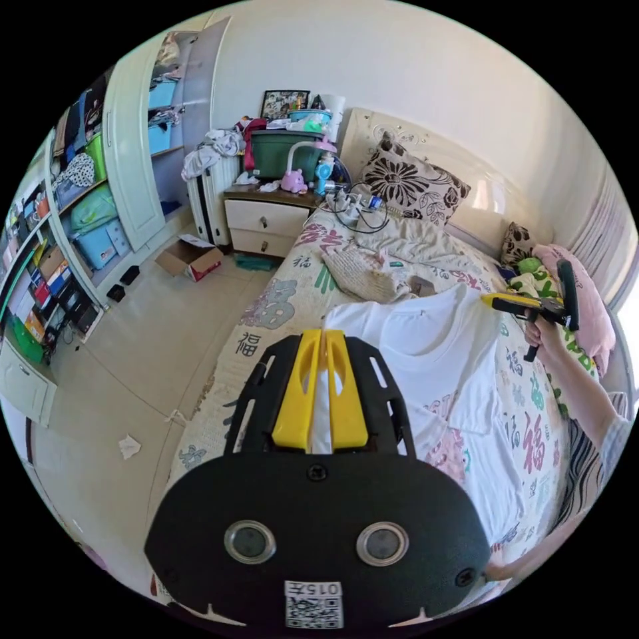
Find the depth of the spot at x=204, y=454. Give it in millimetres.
Close to 248mm.

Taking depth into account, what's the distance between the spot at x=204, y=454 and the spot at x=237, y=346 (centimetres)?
It comes to 23.7cm.

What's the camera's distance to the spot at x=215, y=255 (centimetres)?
The camera is 104.5cm from the spot at x=215, y=255.

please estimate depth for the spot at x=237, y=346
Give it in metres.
0.390m or so.

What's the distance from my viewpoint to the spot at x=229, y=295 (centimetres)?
The depth is 104.8cm.

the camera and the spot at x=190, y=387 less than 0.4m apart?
Nope

